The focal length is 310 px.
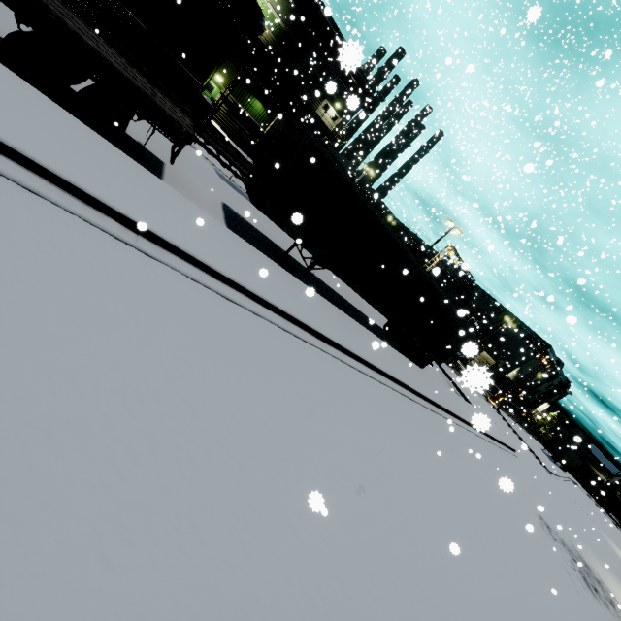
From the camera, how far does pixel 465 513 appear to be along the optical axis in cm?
802

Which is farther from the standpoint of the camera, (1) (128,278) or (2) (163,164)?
(2) (163,164)

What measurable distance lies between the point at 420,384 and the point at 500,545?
6.41m

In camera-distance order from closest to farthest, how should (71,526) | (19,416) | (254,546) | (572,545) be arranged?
(71,526), (19,416), (254,546), (572,545)

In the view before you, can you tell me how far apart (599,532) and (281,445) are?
44.3 meters

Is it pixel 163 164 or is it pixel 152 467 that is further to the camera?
pixel 163 164

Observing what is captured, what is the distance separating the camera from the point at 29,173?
14.5 ft

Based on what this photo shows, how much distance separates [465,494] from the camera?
9.05m

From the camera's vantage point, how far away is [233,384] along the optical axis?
4648mm

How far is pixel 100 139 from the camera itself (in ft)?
21.6

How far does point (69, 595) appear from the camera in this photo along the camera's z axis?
6.55 feet

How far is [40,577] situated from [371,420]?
6.61m

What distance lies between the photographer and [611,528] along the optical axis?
168ft

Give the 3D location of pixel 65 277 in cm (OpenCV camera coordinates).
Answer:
(-292, -39, 371)

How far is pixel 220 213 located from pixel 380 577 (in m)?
10.6

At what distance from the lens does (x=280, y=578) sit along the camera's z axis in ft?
10.3

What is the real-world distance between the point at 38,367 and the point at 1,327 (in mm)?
485

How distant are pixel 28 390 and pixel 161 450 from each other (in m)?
1.25

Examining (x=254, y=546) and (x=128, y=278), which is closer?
(x=254, y=546)

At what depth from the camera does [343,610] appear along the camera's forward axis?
3396 millimetres

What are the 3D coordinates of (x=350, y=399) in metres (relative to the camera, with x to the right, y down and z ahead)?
(0.99, 2.18, 7.61)

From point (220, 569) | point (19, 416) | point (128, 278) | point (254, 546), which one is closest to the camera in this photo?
point (19, 416)

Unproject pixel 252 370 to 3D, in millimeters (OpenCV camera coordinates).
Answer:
(-989, 1022, 5320)
